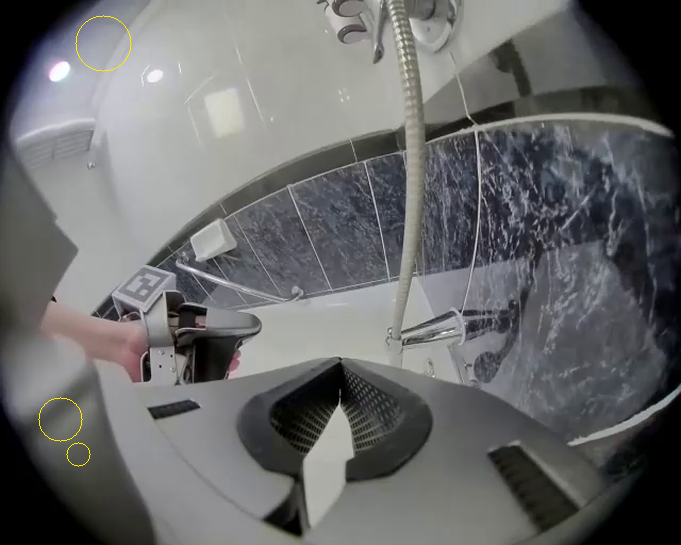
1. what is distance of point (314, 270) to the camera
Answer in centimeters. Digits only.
59.2
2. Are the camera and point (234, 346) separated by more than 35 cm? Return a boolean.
false
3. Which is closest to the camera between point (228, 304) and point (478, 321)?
point (478, 321)
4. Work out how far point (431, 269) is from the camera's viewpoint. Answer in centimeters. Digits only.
39.3
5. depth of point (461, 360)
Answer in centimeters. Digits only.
26.5
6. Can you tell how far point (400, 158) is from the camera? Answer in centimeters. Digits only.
36.0
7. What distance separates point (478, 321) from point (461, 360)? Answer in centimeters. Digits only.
13.3
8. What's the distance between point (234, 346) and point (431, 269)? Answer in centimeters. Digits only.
44.6
